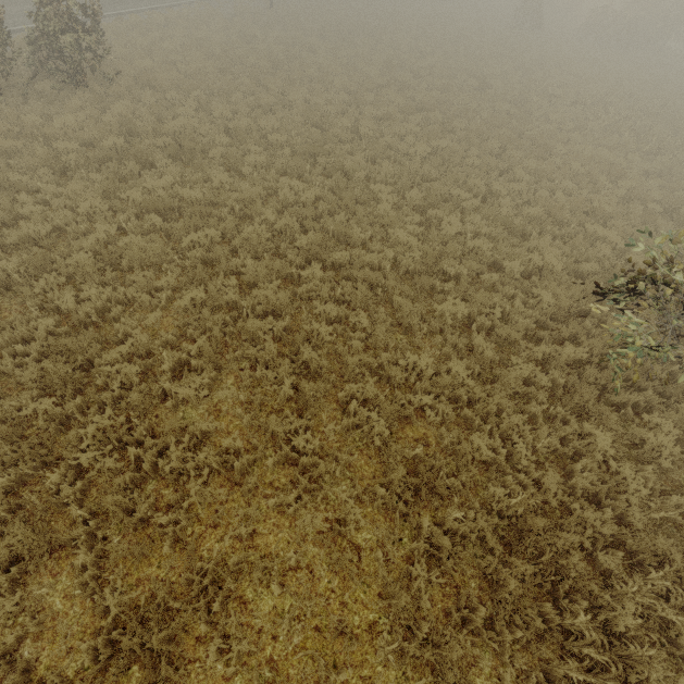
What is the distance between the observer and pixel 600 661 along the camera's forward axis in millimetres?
4289

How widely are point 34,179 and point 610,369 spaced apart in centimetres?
1484

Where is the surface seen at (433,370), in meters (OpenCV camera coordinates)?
(1.80, 0.56, 6.84)

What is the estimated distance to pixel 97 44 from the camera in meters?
13.4

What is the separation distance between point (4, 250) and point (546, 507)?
38.4ft

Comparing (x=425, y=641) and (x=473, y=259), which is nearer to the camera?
(x=425, y=641)

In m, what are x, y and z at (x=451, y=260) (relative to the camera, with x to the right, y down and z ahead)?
(2.79, -2.06, 8.84)

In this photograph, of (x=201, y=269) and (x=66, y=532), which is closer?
(x=66, y=532)

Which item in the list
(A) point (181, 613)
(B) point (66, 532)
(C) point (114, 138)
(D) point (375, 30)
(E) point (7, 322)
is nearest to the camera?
(A) point (181, 613)

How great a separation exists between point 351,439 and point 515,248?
23.6ft

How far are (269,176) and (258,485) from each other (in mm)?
9055

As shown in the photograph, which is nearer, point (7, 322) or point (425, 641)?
point (425, 641)

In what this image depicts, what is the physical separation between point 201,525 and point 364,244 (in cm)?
743

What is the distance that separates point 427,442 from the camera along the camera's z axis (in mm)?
6045

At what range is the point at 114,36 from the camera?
17.4 m

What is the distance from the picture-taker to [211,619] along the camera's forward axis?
397cm

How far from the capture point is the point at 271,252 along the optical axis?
8400 millimetres

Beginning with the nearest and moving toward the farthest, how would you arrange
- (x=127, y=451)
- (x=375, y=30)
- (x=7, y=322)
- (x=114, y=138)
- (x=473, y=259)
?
(x=127, y=451) < (x=7, y=322) < (x=473, y=259) < (x=114, y=138) < (x=375, y=30)

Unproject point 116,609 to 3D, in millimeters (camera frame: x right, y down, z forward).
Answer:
(-2550, 3033, 3933)

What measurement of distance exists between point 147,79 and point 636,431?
20101mm

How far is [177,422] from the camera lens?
17.2ft

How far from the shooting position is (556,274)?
9.25 m

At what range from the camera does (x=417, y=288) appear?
842 centimetres
